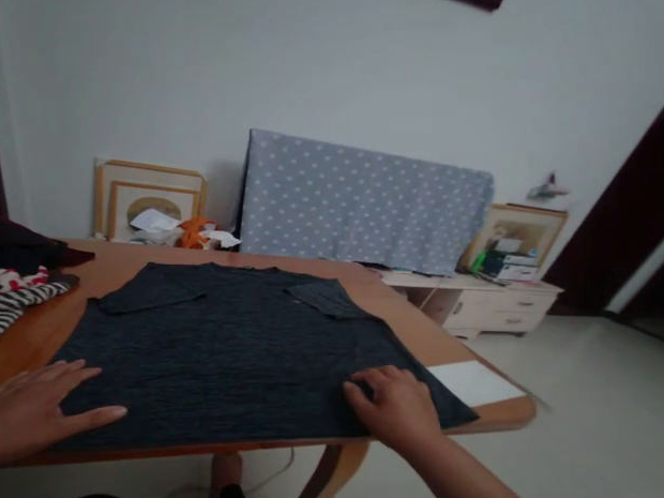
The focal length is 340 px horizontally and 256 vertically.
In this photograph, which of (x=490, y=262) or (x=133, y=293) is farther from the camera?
(x=490, y=262)

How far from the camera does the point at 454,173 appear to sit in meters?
1.855

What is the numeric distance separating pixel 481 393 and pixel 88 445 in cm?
52.9

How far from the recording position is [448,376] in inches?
22.33

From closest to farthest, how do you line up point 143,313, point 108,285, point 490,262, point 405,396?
point 405,396 < point 143,313 < point 108,285 < point 490,262

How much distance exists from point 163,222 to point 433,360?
4.709ft

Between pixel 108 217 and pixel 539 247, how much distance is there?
2680 millimetres

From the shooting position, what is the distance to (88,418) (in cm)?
30.4

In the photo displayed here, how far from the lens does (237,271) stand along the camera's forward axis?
0.855 meters

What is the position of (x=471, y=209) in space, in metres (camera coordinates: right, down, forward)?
(0.752, -0.283, 2.036)

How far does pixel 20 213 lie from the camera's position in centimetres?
142.0

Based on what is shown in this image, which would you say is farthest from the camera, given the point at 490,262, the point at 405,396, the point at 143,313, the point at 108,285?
the point at 490,262

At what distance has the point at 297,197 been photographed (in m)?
1.605

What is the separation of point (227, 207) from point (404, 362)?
129.0cm

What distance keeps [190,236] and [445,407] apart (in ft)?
4.410

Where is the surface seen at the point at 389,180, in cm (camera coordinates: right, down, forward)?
(26.4, -43.4, 174.8)

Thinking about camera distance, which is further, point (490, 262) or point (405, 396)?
point (490, 262)

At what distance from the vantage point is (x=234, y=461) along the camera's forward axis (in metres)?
0.846

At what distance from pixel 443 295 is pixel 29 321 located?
78.52 inches

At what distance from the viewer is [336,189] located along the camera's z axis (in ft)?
5.431

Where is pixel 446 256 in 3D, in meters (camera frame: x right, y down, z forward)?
(0.664, 0.064, 2.149)

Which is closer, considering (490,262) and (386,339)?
(386,339)

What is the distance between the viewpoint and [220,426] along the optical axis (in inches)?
14.01
